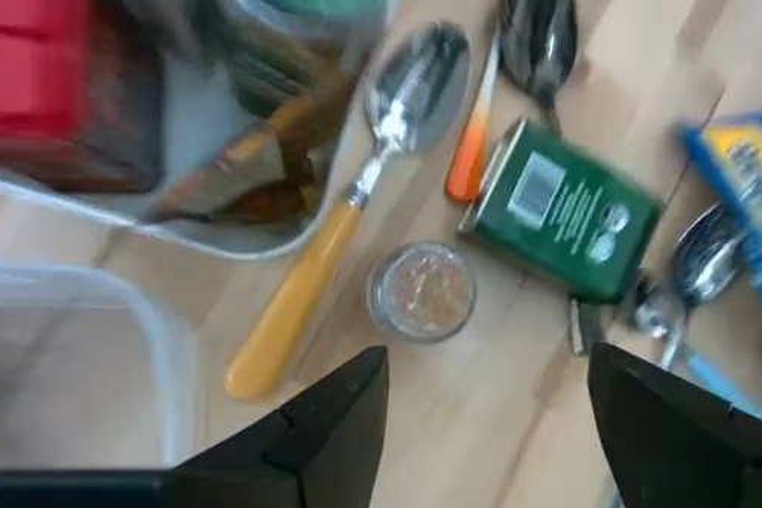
### distance gripper fingertips→the blue handle?
My estimate: 21.3 centimeters.

### distance camera the small jar at column 420, row 291
17.9 centimeters or so.

### Tell me how the hand must move, in its own frame, to be at the green box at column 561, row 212.
4.2 centimeters right, 0.7 centimeters up and 12.6 centimeters forward in the gripper frame.

### Do we move right or left to line up with the spoon at column 417, row 92?
The spoon at column 417, row 92? left.

### what depth is the spoon at column 417, row 92 at
22.3 centimeters from the camera.

### In this camera frame, is the spoon at column 417, row 92 above or below where the gripper is pointing, i.e. should it move up or down?
Camera frame says up.

### so is the small jar at column 420, row 291 left of the tool tip or what
(Y/N)
Y

